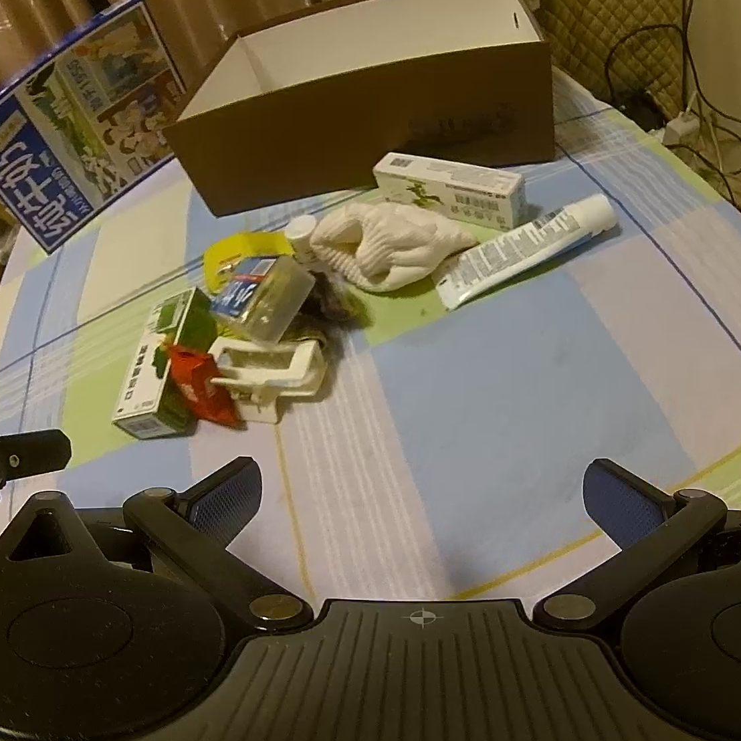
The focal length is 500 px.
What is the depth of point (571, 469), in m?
0.263
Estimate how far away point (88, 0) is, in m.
1.028
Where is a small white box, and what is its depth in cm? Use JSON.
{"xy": [481, 195], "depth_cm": 36.2}
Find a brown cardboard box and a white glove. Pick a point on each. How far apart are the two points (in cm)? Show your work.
Brown cardboard box: at (440, 69), depth ~ 34.3 cm
White glove: at (384, 247), depth ~ 33.4 cm
Difference in the image plane ~ 15.0 cm
Depth difference = 34.3 - 33.4 = 0.9 cm
Total distance = sqrt(difference in the image plane**2 + depth difference**2) = sqrt(15.0**2 + 0.9**2) = 15.0 cm
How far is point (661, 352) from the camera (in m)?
0.290
